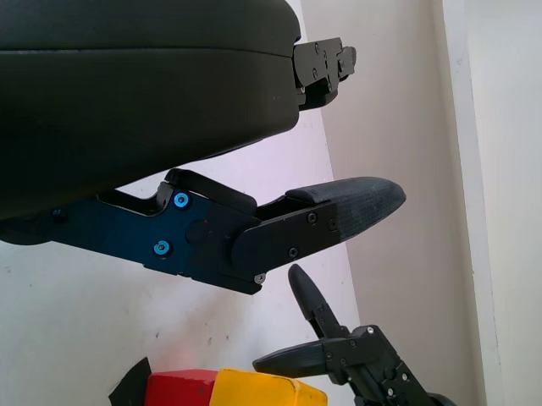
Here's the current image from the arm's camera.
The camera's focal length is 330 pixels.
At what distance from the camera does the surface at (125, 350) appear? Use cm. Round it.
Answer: The range from the camera to the surface at (125, 350) is 17 cm.
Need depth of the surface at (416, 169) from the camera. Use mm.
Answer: Measured from the camera, the surface at (416, 169) is 470 mm away.
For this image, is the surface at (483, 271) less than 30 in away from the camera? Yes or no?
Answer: Yes.
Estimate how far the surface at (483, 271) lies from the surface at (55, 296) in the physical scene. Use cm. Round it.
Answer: The surface at (55, 296) and the surface at (483, 271) sit about 52 cm from each other.
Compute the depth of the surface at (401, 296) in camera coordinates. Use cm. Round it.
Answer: The z-distance from the camera to the surface at (401, 296) is 56 cm.
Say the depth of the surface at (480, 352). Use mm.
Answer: From the lens, the surface at (480, 352) is about 535 mm away.
